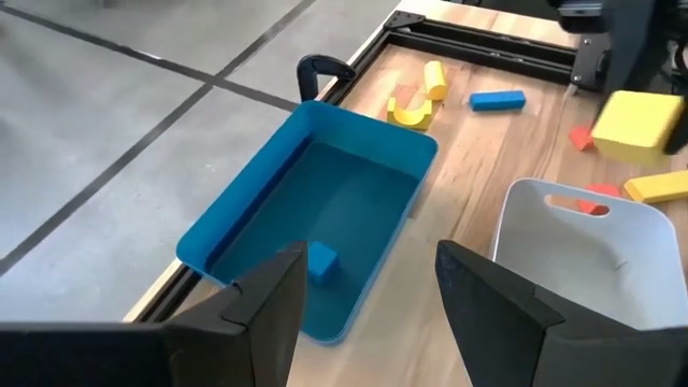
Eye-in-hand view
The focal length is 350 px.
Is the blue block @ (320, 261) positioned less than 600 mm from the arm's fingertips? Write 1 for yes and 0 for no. 1
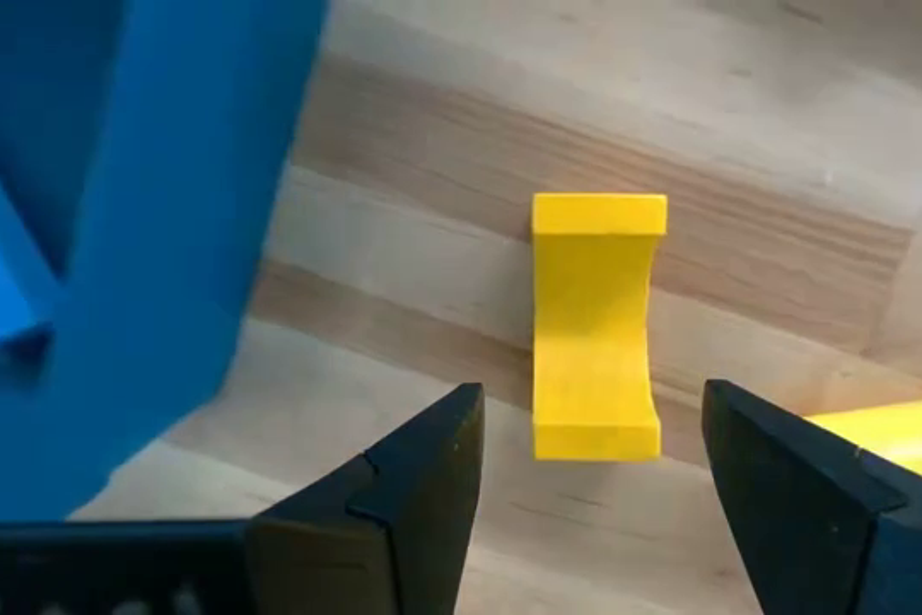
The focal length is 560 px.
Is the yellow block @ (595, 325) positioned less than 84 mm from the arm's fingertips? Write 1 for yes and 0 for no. 1
